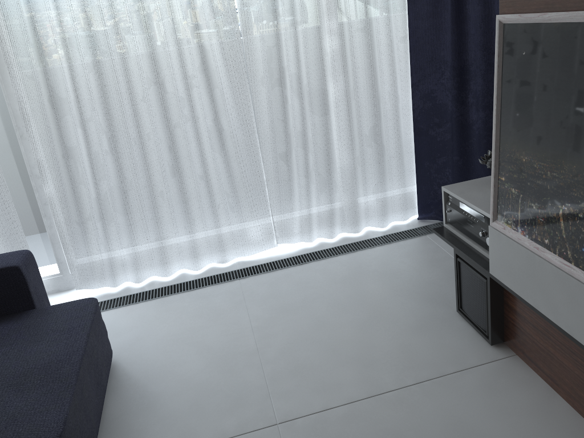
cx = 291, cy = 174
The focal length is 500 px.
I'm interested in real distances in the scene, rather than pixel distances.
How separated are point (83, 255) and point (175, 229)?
0.49 metres

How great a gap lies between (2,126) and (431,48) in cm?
230

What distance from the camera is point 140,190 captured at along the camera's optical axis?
8.76ft

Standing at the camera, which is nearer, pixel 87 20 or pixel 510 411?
pixel 510 411

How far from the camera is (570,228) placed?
1.39 metres

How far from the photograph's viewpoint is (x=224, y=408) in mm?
1801

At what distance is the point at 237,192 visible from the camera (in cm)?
274

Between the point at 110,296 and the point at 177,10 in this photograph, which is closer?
the point at 177,10

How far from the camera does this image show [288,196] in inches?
111

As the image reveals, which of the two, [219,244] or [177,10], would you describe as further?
[219,244]

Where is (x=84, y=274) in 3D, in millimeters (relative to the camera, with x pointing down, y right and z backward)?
(537, -1117, -2707)

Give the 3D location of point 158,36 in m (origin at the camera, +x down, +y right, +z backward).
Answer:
(-0.68, -0.66, -2.47)

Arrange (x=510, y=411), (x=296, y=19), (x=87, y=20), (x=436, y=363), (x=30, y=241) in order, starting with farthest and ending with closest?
(x=30, y=241) > (x=296, y=19) > (x=87, y=20) > (x=436, y=363) > (x=510, y=411)

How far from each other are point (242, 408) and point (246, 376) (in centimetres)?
17

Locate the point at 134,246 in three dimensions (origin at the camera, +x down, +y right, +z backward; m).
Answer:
(0.39, -0.84, -2.70)

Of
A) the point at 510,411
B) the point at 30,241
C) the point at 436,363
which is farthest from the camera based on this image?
the point at 30,241

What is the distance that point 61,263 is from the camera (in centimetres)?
279

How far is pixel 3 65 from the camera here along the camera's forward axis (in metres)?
2.46

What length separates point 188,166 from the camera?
2.69 metres

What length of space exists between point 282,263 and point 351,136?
0.81m

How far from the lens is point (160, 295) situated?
263cm

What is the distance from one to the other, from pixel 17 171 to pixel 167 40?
106 cm

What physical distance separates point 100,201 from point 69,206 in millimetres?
157
